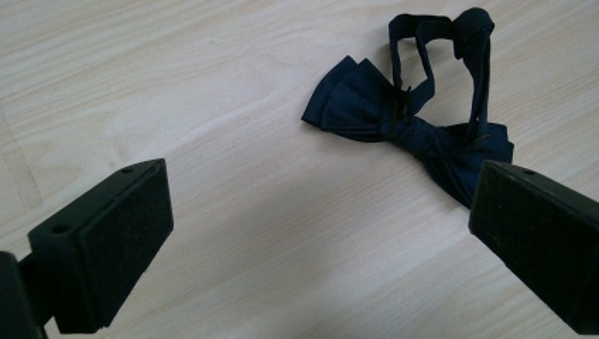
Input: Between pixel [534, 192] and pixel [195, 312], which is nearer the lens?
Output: pixel [534, 192]
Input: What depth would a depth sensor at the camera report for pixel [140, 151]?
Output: 167mm
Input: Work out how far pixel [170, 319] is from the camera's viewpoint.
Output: 154mm
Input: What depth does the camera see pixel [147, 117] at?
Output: 171mm
